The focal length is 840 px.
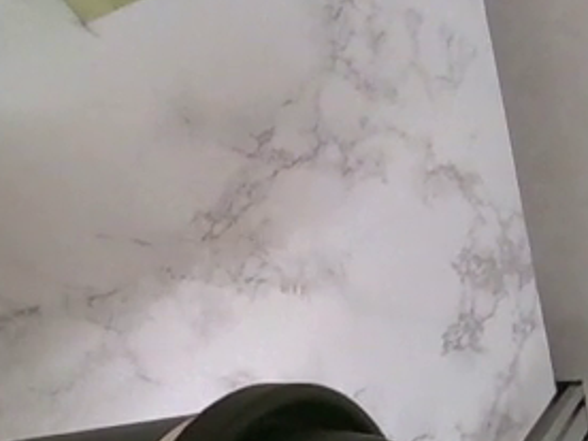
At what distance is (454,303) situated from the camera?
0.491 m

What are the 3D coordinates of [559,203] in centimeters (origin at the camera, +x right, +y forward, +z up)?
(20.7, 67.5, 1.2)

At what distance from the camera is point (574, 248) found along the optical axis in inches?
26.63

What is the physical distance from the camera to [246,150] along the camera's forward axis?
338 millimetres

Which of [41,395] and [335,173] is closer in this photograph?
[41,395]

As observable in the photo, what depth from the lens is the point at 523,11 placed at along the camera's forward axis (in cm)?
66.0

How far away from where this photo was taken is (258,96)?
351 mm

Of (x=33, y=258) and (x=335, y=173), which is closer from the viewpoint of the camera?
(x=33, y=258)

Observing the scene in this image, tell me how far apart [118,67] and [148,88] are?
1.5 centimetres

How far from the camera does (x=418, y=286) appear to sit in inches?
17.90

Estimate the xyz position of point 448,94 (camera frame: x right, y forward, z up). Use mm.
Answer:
(93, 526, 74)

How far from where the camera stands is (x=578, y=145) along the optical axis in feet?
2.164

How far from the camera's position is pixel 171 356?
0.282 m

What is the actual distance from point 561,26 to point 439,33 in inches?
6.50

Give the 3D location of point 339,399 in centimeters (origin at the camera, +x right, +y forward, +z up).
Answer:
(0.8, 15.4, -3.3)

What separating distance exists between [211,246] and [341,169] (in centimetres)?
11.1

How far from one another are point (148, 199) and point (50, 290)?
0.055 meters

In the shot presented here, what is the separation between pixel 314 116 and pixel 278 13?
0.154ft

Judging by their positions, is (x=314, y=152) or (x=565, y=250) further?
(x=565, y=250)

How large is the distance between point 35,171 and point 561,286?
0.534m

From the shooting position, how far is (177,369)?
0.283 meters

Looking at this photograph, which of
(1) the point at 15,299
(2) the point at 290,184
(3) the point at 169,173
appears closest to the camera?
(1) the point at 15,299

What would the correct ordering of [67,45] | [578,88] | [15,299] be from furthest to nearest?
[578,88], [67,45], [15,299]
